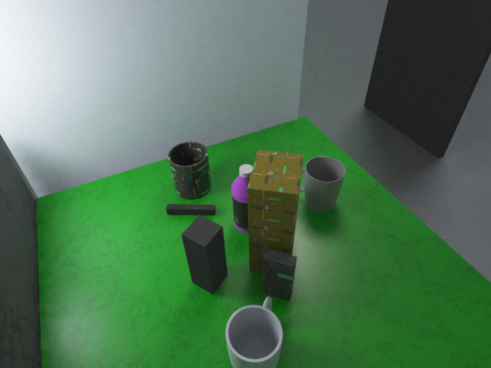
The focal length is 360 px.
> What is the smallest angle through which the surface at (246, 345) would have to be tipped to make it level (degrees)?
0°
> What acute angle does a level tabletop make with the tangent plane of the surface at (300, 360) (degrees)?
0°
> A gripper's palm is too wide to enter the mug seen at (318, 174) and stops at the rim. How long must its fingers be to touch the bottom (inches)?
4.4 inches
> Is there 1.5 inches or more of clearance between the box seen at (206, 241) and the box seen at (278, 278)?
yep
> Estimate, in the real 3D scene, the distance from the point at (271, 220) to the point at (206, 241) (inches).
5.0 inches
